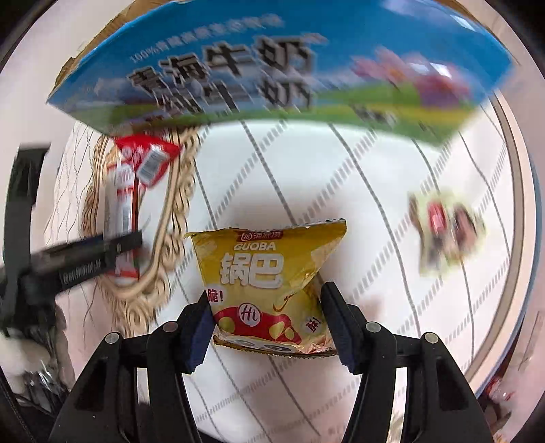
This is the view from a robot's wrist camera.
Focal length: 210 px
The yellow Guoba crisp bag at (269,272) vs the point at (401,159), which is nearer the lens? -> yellow Guoba crisp bag at (269,272)
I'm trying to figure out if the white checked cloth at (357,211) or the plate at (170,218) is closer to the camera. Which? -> white checked cloth
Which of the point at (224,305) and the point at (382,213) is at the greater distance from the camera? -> point at (382,213)
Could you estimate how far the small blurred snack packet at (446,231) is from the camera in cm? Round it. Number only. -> 11
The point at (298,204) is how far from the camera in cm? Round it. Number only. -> 14
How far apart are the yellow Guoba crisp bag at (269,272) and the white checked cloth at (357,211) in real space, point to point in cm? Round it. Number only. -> 8
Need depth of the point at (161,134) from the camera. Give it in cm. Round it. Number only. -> 18
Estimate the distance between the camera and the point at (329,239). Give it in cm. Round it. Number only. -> 9
